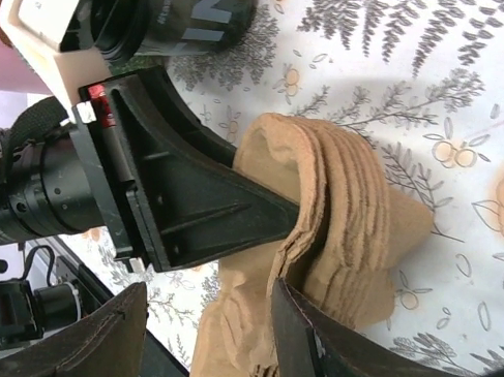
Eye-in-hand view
> Whether the black bottle @ (127, 22) is to the gripper's right. (yes/no)
no
> If the hand keeps moving straight where it points, how far until the fingertips are level with the black bottle @ (127, 22)? Tell me briefly.
15.5 centimetres in the pointing direction.
